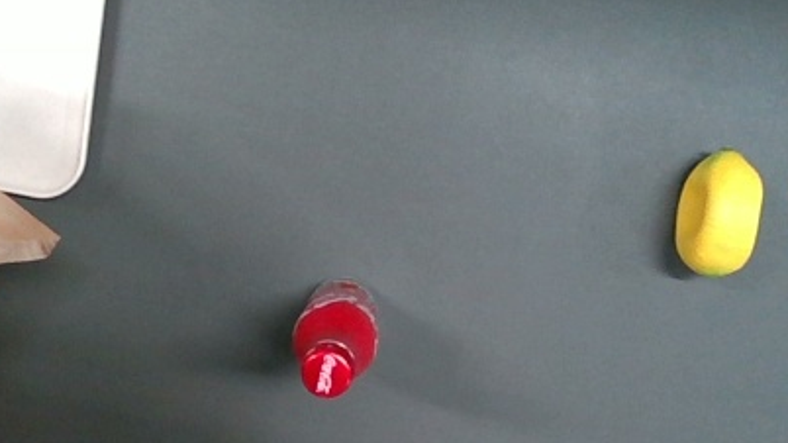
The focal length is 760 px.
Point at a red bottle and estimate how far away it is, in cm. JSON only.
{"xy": [334, 334], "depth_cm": 42.0}
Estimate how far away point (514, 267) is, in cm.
56.5
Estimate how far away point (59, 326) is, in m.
0.60
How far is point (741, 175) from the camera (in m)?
0.50
